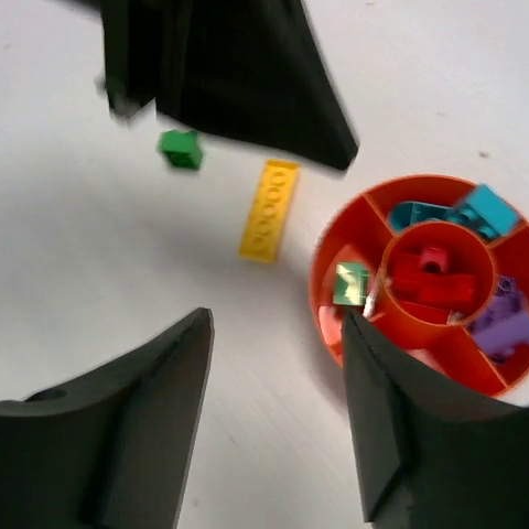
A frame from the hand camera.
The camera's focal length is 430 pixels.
Question: Is pulling the green lego at (x=180, y=148) to the left in the photo a way to move it away from the teal lego at (x=482, y=212)?
Answer: Yes.

Question: Starting at the yellow lego at (x=258, y=243) in the picture, which horizontal direction leads away from the teal lego at (x=482, y=212), left or right?
Answer: Left.

Question: Because of the purple lego at (x=506, y=325), which side of the frame is the risky lane, left or right?
Answer: Right.

Question: Assuming they are the same real size, which would fill less of this camera's frame, the green lego at (x=180, y=148) or the teal lego at (x=482, y=212)?
Answer: The green lego.

Question: To get the green lego at (x=180, y=148) sliding away from the purple lego at (x=506, y=325), which side of it do I hit, right or left, camera view?
Answer: Right.

Question: In a depth map from this camera where larger values mean farther, would the purple lego at (x=506, y=325) have a smaller value than the yellow lego at (x=258, y=243)?
Answer: Yes.

